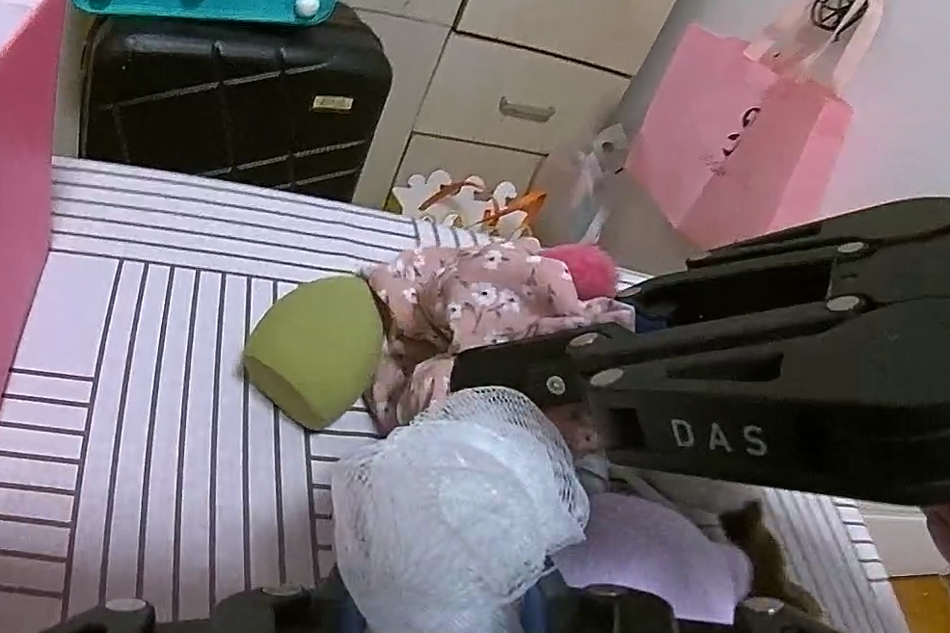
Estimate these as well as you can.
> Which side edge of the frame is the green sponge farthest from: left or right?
Right
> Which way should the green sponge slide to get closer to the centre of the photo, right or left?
Right
